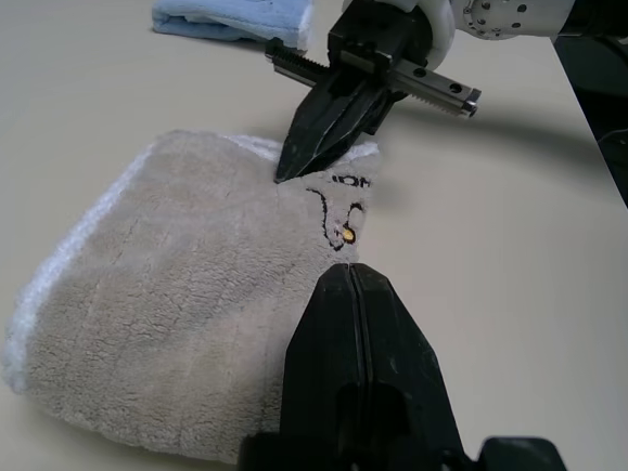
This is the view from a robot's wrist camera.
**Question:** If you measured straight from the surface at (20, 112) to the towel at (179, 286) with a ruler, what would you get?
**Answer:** It's about 25.1 cm.

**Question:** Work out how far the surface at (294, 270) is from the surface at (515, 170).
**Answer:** Estimated: 21.3 cm.

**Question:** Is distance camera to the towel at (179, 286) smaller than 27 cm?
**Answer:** yes

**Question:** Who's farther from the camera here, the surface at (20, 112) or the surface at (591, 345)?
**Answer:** The farther one is the surface at (20, 112).

